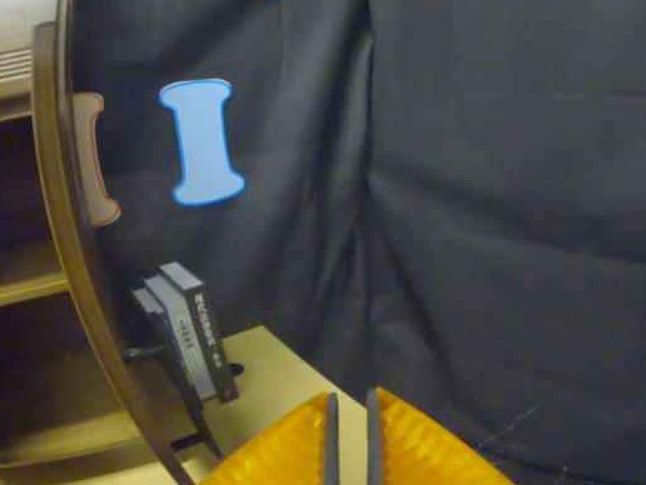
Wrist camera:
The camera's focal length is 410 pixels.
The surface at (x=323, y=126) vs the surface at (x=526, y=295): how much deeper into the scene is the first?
about 21.6 cm
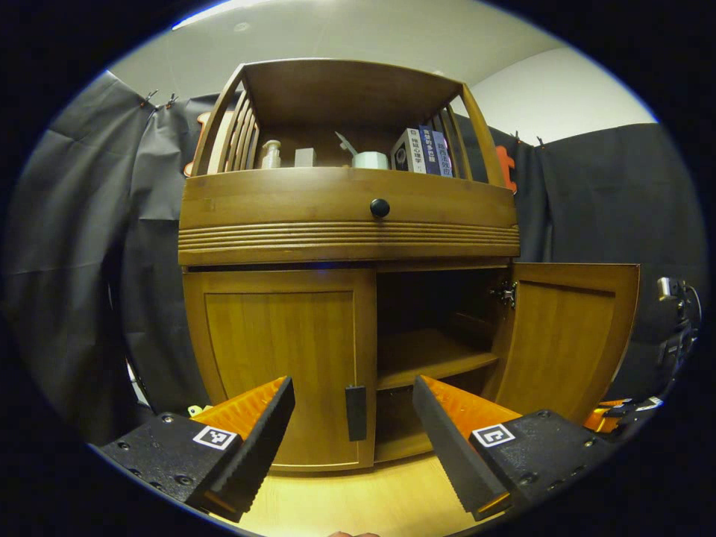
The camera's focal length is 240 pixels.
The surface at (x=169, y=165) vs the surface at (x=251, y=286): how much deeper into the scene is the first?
about 25.1 cm
